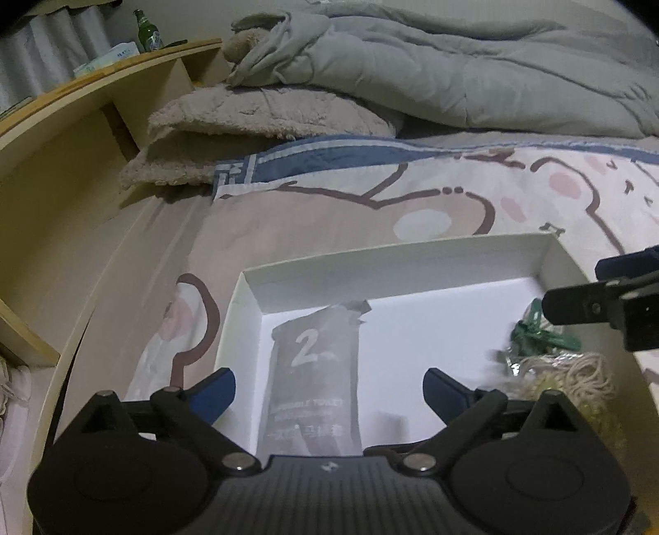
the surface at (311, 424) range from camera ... 17 cm
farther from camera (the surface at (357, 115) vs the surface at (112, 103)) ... The surface at (112, 103)
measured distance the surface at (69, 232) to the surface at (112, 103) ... 43 cm
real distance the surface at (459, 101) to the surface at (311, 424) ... 56 cm
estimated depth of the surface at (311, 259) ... 23 cm
